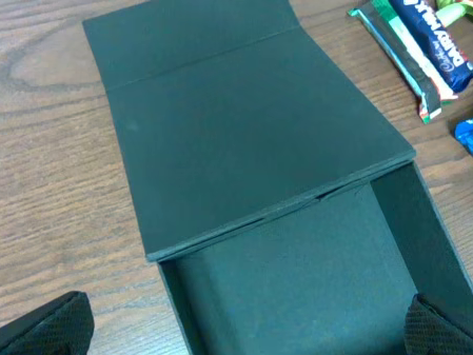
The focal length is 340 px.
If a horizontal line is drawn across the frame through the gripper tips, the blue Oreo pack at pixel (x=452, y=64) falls above it.
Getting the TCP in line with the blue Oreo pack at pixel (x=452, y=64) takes 20 centimeters to the right and 4 centimeters up.
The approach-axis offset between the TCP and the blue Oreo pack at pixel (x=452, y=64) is 28 centimeters.
